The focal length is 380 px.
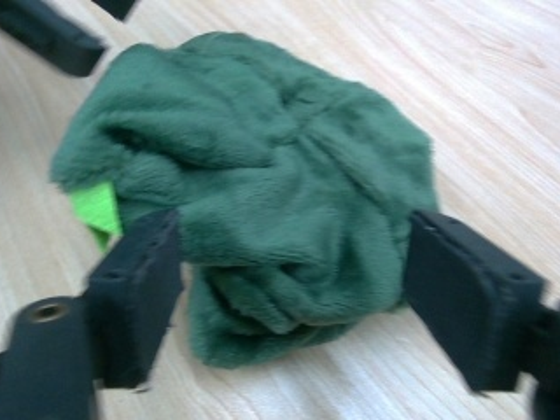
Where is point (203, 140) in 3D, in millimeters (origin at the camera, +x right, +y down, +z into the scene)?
(-25, -23, 123)

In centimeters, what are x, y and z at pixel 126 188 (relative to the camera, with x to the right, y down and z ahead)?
(-4.7, -0.7, 11.3)

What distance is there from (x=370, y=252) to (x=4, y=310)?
0.511ft

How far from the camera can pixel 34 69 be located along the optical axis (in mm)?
241

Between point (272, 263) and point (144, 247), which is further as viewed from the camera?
point (272, 263)

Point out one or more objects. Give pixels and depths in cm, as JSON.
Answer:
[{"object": "cloth", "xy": [266, 184], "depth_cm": 13.1}]

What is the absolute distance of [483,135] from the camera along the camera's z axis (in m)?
0.231

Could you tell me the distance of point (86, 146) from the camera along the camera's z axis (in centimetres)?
10.8

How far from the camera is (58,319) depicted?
0.204 feet

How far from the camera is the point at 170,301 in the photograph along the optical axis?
0.086 meters

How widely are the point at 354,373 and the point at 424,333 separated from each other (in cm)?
3.6

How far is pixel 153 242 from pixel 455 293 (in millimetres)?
64

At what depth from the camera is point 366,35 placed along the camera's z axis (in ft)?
0.919

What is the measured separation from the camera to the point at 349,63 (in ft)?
0.861

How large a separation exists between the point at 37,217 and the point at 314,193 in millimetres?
141

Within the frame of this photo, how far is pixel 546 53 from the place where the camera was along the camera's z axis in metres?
0.278

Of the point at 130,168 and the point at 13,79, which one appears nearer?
the point at 130,168

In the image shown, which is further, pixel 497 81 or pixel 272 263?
pixel 497 81
